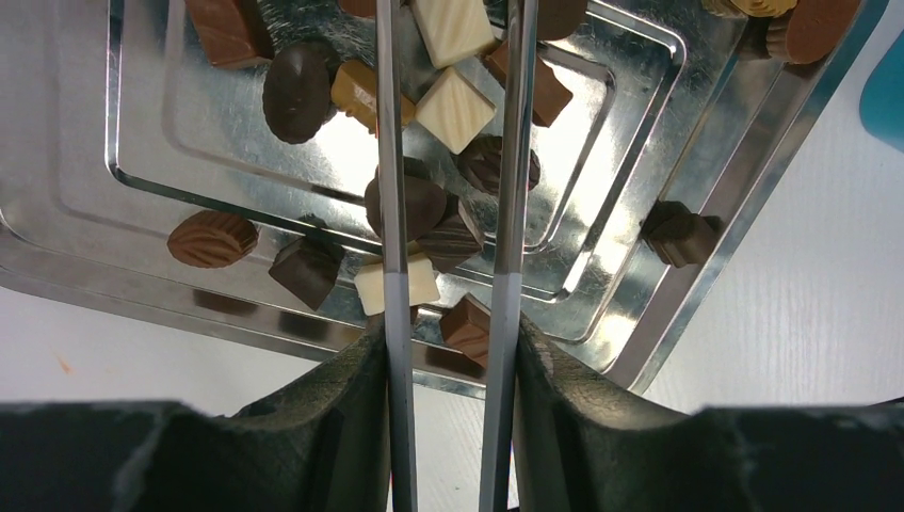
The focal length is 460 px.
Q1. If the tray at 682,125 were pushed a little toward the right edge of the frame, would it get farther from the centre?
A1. yes

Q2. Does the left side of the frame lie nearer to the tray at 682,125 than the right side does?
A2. no

